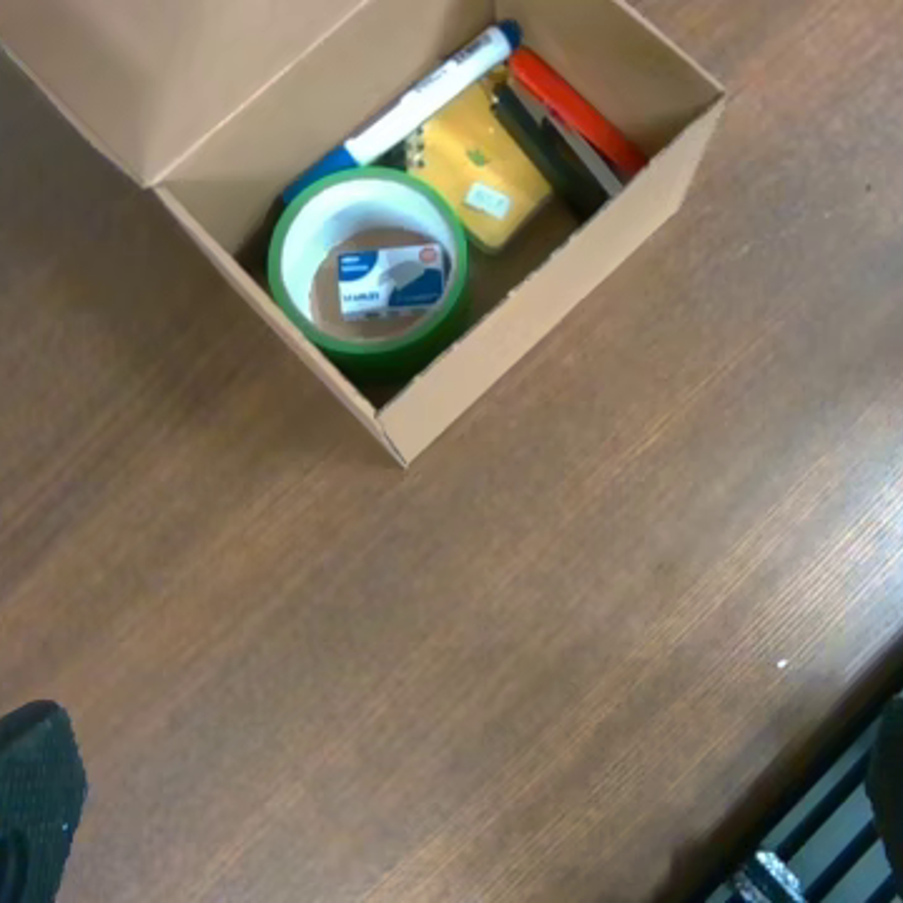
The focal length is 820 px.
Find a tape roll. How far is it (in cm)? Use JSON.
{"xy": [369, 199], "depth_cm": 38.5}
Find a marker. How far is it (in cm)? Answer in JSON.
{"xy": [497, 41], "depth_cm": 38.6}
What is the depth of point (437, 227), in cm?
38.1
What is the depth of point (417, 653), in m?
0.38
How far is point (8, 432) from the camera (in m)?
0.41
